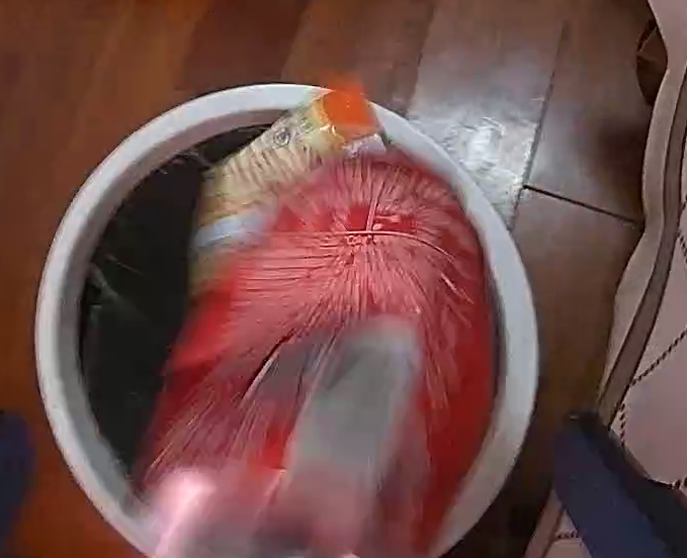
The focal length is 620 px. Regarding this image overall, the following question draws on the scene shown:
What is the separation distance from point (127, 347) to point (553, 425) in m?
0.347

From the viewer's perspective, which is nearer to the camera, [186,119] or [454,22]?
[186,119]

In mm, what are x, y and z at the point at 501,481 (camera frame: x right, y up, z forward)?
(67, -85, 249)

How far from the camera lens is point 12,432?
0.322 feet

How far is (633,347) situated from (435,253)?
88 mm

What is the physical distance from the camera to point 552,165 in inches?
19.95

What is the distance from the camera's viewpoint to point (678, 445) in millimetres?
144

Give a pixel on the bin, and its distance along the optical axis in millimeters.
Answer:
[73, 279], 309 millimeters

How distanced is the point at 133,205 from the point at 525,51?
1.234 ft

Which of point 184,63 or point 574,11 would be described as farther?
point 184,63

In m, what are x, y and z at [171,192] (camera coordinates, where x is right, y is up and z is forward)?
(-0.093, 0.047, 0.329)

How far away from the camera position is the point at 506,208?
0.517m

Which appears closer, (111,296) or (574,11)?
(111,296)

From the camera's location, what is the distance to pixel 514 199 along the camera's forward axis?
1.691 feet

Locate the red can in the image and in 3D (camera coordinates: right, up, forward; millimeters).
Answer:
(346, 299), at (1, -7, 203)

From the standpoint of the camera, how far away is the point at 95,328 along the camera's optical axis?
0.330 m

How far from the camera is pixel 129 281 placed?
346mm

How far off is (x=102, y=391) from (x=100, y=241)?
0.084 meters

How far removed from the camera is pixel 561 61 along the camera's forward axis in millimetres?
506

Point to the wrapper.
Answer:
(285, 148)
